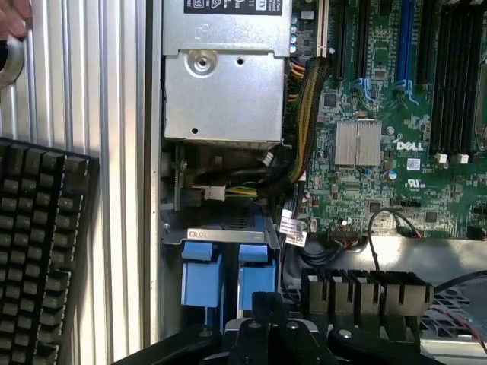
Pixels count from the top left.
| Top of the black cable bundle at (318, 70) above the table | 0.10 meters |
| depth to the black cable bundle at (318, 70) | 0.22 meters |
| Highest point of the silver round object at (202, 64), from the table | 0.17 meters |
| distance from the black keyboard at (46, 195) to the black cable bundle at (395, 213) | 0.35 meters |
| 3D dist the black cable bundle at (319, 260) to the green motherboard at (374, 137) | 0.13 meters |
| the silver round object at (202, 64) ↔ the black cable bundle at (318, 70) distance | 0.10 meters |
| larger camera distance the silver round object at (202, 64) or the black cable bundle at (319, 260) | The black cable bundle |
